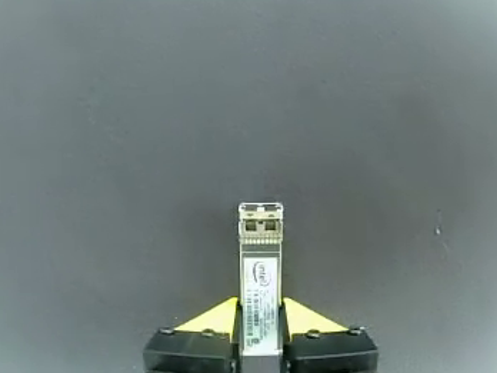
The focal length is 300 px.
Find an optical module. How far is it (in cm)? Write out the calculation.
Location: (260, 253)
Endpoints: (240, 279), (280, 279)
Apparent size = 280 - 240 = 40 px
Actual size ≈ 1.4 cm
Depth = focal length × actual size / apparent size = 300 × 1.4 / 40 = 10.5 cm
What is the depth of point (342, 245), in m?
0.109
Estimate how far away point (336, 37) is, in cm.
10.9
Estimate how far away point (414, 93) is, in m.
0.110
